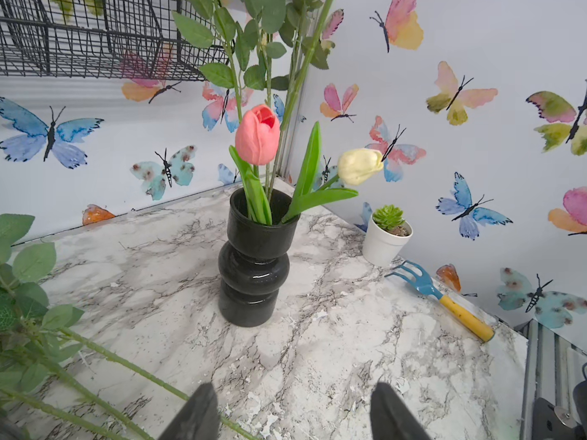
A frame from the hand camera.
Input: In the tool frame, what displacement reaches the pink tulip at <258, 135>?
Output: left 0.023 m / up 0.054 m / forward 0.154 m
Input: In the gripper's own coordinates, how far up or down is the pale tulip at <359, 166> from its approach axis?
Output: up 0.021 m
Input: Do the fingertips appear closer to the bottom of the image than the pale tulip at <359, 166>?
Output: yes
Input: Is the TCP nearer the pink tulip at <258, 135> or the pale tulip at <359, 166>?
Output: pink tulip
